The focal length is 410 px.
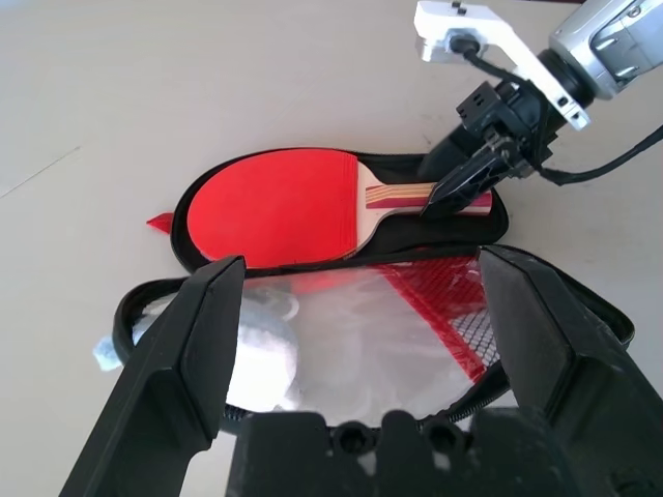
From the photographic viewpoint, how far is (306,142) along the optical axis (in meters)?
0.449

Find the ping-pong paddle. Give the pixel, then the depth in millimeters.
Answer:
[274,206], 364 millimeters

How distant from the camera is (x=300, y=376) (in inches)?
10.65

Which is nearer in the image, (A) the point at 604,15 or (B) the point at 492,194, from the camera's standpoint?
(A) the point at 604,15

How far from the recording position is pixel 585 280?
0.321 m

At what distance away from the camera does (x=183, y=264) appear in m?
0.330

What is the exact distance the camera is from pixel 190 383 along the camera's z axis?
0.260 feet

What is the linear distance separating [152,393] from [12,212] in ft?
1.340

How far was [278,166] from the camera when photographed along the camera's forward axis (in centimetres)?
39.8

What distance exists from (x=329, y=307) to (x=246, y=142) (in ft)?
0.772

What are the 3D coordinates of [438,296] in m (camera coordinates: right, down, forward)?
(0.074, 0.034, 0.291)

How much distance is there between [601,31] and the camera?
0.258 metres

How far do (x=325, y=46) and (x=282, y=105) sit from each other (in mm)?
174

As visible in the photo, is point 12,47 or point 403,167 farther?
point 12,47

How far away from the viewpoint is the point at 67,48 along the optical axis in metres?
0.613

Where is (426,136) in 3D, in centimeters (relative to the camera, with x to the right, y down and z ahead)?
(10.3, -12.6, 45.5)

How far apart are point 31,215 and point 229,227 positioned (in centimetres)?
19.3

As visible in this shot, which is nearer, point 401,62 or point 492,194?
point 492,194
